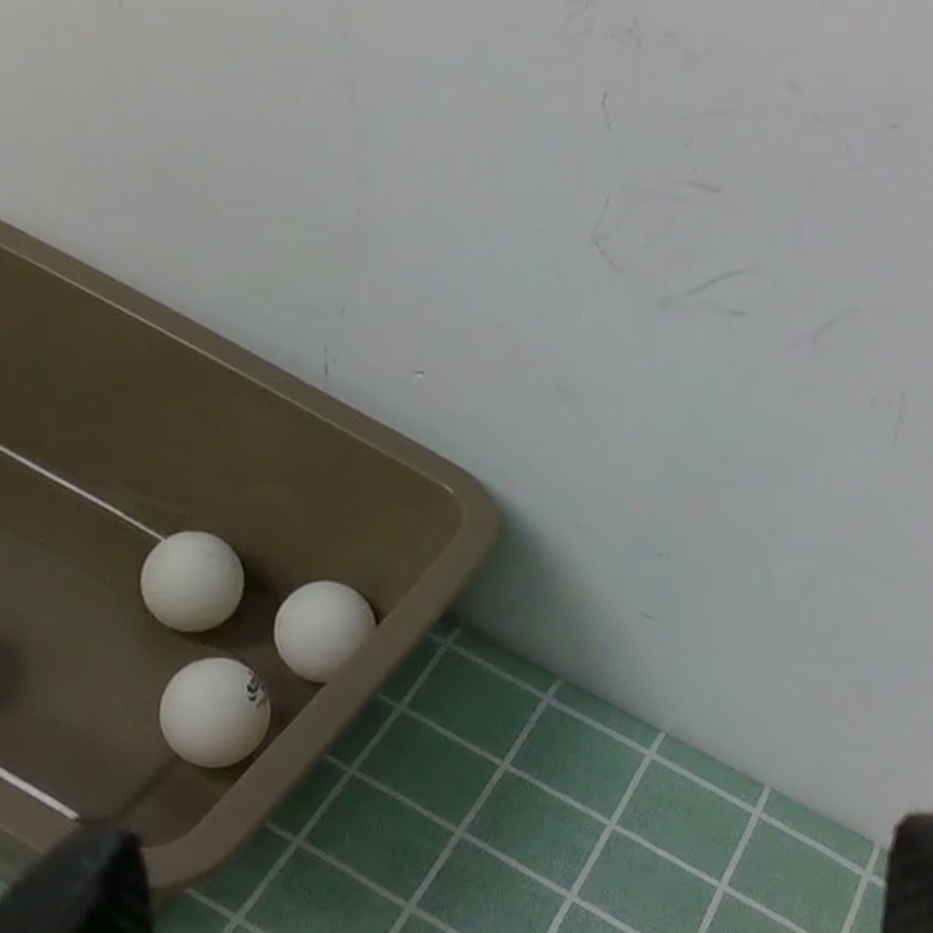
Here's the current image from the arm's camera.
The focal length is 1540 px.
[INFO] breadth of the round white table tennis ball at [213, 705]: 3.9 cm
